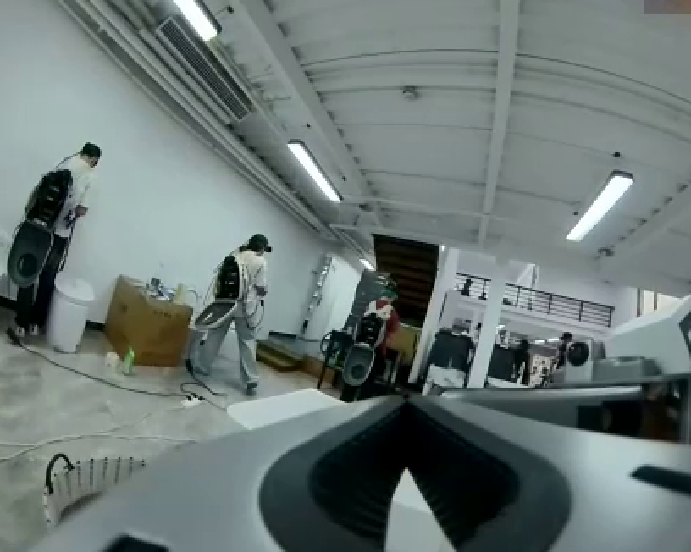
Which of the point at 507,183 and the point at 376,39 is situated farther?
the point at 507,183

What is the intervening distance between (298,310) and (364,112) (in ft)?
14.003

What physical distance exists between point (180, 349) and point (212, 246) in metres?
1.537

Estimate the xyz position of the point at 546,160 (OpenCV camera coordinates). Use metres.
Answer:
(1.775, -1.084, 1.746)

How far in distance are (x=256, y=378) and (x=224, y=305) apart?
2.731ft

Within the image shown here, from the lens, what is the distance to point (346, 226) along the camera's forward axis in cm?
460.1

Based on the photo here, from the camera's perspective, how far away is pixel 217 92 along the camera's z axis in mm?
2207

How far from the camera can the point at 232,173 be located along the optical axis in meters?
3.468

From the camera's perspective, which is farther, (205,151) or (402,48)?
(205,151)

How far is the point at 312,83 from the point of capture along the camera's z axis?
2061mm

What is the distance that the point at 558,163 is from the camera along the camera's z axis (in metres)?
1.708

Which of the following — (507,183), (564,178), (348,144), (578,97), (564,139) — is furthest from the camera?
(348,144)

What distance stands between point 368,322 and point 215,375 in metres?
1.829

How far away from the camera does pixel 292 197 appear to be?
3.991 metres

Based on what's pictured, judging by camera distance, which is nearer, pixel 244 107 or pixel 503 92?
pixel 503 92

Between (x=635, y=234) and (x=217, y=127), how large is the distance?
5.011 m

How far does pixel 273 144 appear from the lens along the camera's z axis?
329.1 centimetres

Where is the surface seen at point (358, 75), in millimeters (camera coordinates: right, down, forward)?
(36, -1660, 1811)

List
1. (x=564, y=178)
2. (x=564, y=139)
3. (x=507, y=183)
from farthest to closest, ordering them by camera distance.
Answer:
1. (x=507, y=183)
2. (x=564, y=178)
3. (x=564, y=139)

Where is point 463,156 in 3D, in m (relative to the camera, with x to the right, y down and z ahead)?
(1.142, -1.221, 2.240)

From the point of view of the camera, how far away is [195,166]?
297.1 cm

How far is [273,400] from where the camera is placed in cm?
120.3

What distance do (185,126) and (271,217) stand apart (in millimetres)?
1977
